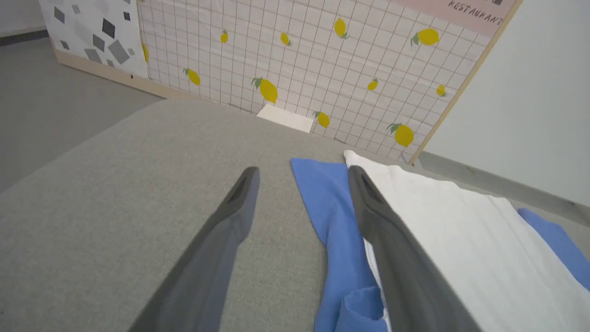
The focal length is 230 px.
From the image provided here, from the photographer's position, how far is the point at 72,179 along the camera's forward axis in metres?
0.266

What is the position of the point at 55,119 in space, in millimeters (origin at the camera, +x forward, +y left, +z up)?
(879, 972, 154)

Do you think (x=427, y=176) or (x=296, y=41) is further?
(x=296, y=41)

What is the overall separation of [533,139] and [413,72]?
2.470 feet

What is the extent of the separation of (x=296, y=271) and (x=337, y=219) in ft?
0.304

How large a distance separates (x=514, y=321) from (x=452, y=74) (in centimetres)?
77.7

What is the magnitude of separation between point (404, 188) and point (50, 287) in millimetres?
464

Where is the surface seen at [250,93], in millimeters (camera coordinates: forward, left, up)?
(998, 190, 281)

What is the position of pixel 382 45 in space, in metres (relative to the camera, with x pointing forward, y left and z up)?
(0.776, -0.306, 0.388)

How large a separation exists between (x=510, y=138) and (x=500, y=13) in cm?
64.5

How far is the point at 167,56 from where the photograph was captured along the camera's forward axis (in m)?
0.989

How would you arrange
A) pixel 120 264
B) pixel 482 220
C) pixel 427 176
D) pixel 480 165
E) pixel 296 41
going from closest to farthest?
1. pixel 120 264
2. pixel 482 220
3. pixel 427 176
4. pixel 296 41
5. pixel 480 165

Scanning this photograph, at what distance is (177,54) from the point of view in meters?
0.968

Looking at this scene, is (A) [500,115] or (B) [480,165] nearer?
(A) [500,115]

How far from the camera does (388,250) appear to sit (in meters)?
0.089

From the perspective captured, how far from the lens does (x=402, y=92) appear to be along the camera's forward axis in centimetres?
84.7

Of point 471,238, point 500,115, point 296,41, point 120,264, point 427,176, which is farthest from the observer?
point 500,115

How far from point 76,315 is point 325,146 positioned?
40.1 centimetres

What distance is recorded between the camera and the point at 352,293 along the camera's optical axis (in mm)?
221

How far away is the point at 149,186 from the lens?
0.283m

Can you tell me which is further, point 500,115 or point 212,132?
point 500,115

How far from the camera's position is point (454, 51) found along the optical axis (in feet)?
2.417

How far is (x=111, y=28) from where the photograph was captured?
3.160ft
